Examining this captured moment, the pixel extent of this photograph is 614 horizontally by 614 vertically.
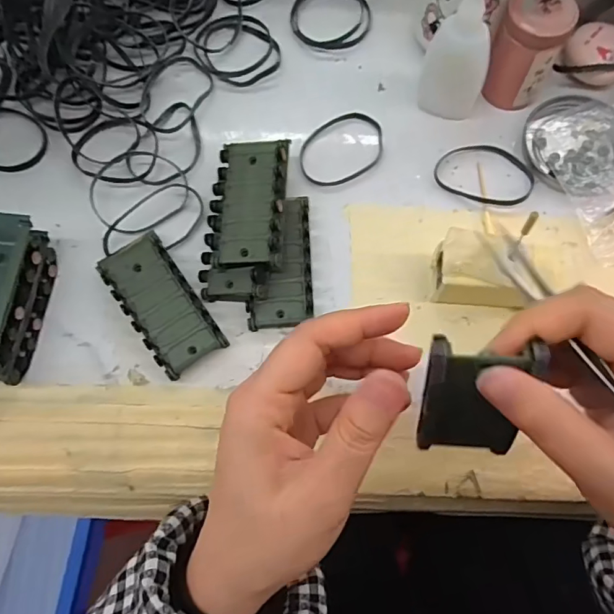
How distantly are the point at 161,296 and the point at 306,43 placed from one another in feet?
0.770

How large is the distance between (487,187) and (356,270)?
0.376 ft

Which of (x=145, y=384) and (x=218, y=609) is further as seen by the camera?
(x=145, y=384)

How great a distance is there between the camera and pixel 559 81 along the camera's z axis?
0.372 m

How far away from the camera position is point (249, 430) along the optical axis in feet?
0.620

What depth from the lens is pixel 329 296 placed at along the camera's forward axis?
0.321 meters

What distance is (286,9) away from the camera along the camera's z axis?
1.326 feet

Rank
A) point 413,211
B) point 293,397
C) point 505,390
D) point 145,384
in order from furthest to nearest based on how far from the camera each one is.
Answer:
point 413,211, point 145,384, point 293,397, point 505,390

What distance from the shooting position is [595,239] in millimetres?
320

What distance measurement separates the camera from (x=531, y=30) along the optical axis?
312 millimetres

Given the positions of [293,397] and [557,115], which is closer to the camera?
[293,397]

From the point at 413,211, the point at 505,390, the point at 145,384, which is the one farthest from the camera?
the point at 413,211

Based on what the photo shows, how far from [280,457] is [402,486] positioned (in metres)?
0.123

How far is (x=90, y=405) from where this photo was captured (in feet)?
0.980

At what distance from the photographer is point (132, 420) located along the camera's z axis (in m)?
0.293

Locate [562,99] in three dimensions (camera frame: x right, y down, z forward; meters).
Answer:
(0.194, -0.155, 0.359)

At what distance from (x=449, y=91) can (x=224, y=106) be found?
0.542ft

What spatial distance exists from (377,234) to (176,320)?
0.147m

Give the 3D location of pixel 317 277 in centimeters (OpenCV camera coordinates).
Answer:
(0.8, -1.9, 32.6)

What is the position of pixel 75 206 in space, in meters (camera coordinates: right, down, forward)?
(-0.161, -0.069, 0.355)

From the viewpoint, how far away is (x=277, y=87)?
0.385 m

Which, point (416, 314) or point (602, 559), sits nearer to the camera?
point (602, 559)

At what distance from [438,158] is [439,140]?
1.6 centimetres
